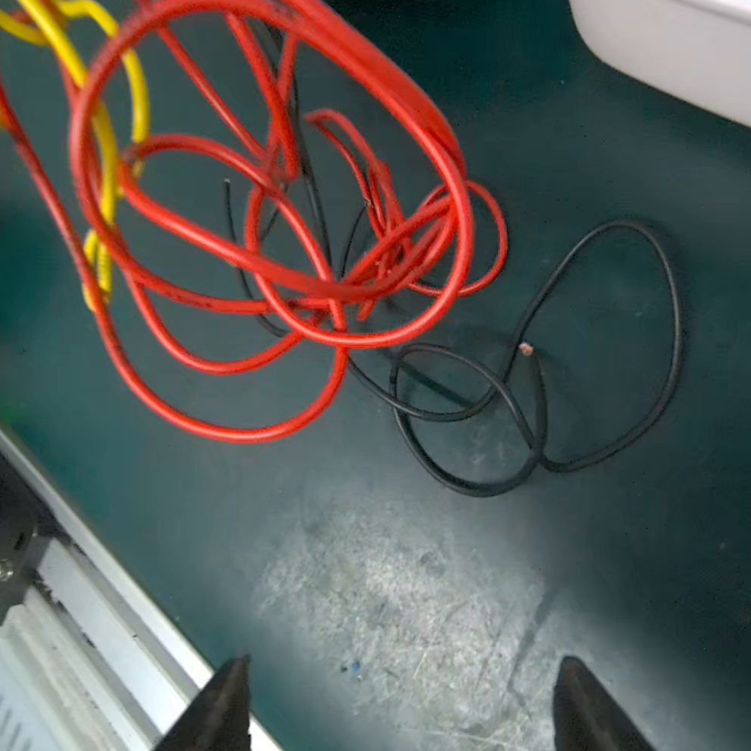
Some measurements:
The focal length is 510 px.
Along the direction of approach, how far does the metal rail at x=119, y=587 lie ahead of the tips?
5.4 in.
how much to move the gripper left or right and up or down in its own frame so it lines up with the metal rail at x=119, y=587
5.7 in left; 4.7 in down.
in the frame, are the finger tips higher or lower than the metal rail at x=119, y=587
Lower.
